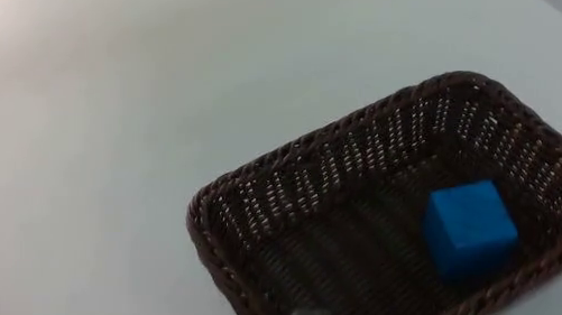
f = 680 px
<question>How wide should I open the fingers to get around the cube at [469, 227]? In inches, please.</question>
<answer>Around 2.7 inches, I'd say.</answer>
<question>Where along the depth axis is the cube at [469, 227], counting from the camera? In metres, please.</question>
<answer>Maybe 0.489 metres.</answer>
